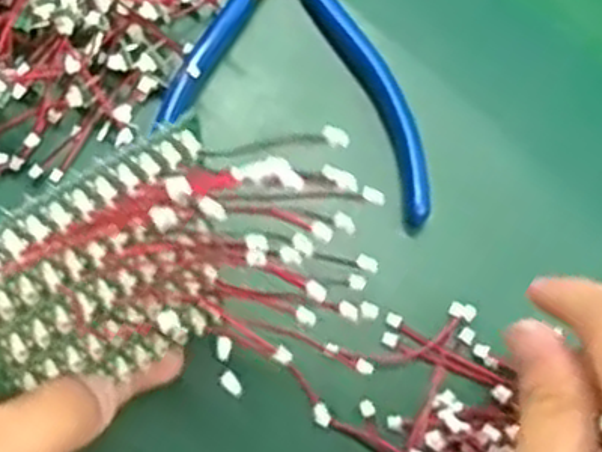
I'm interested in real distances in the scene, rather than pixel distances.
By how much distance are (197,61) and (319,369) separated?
122mm

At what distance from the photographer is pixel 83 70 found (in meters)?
0.36

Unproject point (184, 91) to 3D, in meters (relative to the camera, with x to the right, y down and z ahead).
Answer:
(-0.044, -0.051, 0.371)

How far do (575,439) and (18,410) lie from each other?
15.3cm

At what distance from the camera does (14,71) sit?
0.36 metres

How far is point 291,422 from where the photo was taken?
1.155 ft

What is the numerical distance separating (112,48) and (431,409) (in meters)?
0.17

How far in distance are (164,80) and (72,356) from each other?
0.12 m

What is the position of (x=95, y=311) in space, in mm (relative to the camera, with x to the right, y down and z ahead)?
(-61, 25, 295)

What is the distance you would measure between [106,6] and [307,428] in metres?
0.17

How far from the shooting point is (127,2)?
365 millimetres

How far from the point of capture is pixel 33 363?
294 millimetres

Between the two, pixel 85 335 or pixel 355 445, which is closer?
pixel 85 335

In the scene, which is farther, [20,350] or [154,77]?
[154,77]

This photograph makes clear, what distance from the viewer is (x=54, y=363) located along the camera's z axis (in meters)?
0.30

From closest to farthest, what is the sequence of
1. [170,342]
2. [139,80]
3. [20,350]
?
1. [20,350]
2. [170,342]
3. [139,80]

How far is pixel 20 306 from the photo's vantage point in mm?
274

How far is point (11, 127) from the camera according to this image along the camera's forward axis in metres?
0.36

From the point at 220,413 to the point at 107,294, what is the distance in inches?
3.13

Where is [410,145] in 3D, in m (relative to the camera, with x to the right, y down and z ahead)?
(0.040, -0.030, 0.369)

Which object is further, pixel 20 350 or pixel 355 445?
pixel 355 445

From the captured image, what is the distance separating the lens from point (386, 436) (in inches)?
13.65

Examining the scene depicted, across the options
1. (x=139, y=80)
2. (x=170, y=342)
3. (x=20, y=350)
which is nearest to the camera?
(x=20, y=350)
